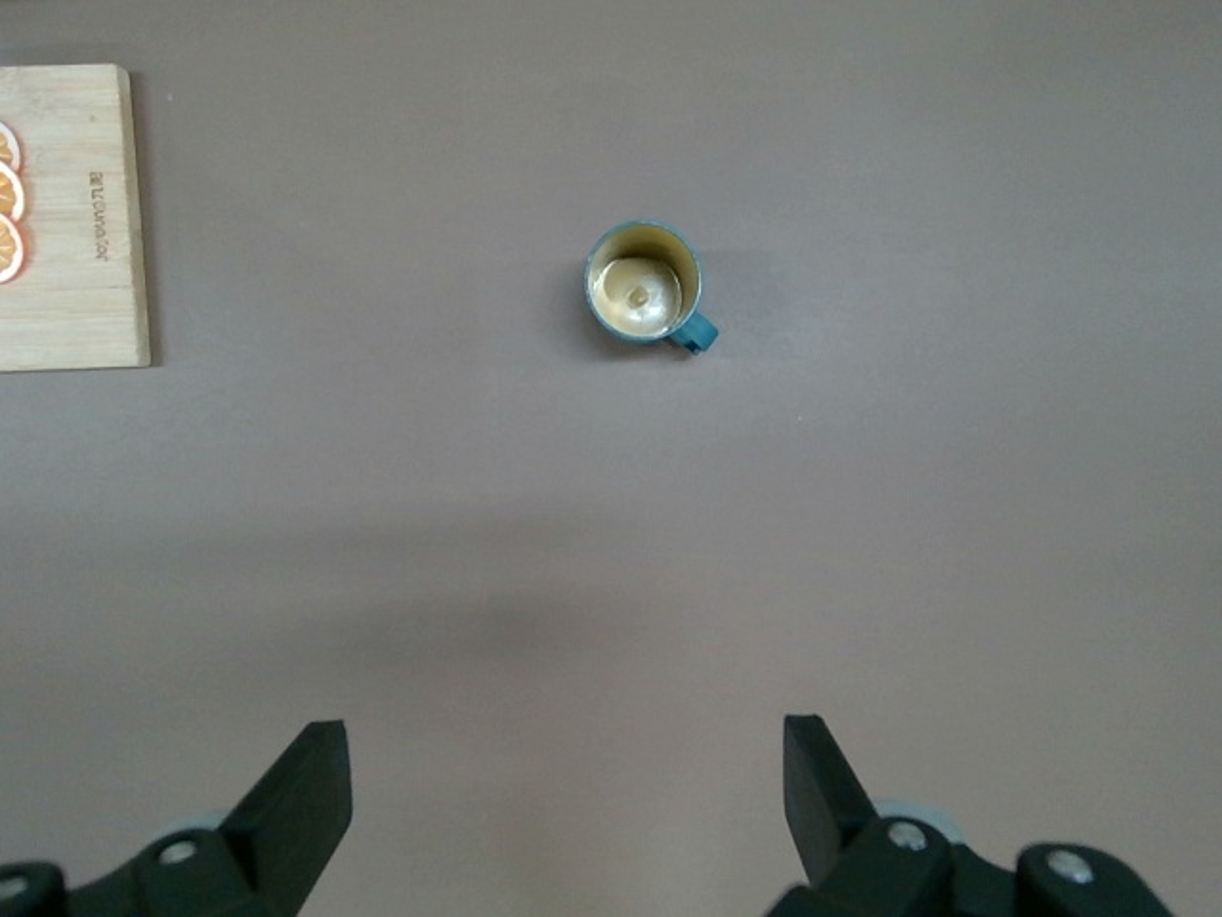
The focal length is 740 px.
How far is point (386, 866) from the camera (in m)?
0.641
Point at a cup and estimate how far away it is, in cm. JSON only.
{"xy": [642, 272], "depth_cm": 59.3}
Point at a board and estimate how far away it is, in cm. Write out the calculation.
Pixel: (73, 306)
Endpoints: (75, 65), (75, 367)
Apparent size = 367 - 65 = 302 px
Real size ~ 23.9 cm
Distance = focal length * real size / apparent size = 740 * 23.9 / 302 = 58.6 cm
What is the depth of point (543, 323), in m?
0.607
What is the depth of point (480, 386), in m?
0.611
